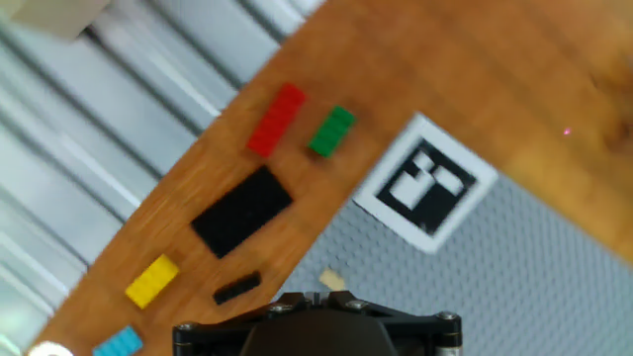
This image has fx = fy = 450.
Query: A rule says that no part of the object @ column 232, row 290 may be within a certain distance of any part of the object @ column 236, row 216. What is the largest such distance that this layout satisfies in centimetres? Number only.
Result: 1.8
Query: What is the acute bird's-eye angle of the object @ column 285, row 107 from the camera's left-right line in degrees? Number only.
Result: 57
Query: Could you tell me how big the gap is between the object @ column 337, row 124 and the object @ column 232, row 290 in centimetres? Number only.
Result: 8.9
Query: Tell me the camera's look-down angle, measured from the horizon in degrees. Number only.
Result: 84
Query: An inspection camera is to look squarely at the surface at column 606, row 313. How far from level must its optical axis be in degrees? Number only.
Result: 90
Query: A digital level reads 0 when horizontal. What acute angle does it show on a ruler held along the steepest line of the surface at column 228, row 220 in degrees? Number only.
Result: 1
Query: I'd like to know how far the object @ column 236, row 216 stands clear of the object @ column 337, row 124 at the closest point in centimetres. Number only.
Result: 3.1
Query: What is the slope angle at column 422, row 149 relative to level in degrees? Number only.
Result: 1
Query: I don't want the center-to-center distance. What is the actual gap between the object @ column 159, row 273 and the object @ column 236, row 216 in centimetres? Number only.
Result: 2.5
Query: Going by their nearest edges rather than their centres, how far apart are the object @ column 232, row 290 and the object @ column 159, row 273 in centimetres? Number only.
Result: 2.9
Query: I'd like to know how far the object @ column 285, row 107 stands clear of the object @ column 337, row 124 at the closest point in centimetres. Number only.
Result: 1.7
